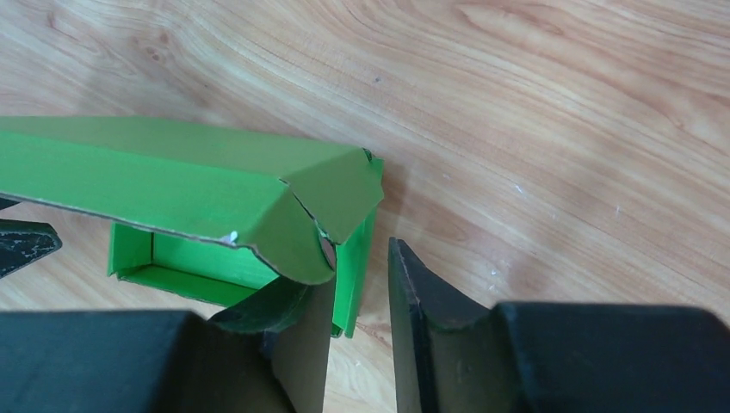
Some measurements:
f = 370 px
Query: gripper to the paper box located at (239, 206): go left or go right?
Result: Left.
